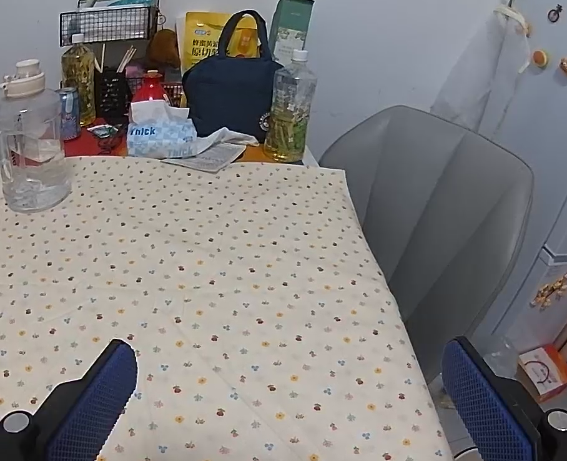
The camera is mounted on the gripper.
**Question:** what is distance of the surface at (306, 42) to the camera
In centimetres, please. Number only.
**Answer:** 105.8

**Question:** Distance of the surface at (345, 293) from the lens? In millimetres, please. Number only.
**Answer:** 471

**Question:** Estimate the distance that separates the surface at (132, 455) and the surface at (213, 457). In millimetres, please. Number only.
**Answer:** 68

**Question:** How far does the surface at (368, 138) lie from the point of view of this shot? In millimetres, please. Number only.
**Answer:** 811

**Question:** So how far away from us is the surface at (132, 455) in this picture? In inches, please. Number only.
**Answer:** 10.2

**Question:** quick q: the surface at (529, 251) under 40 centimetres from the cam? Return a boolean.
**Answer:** False

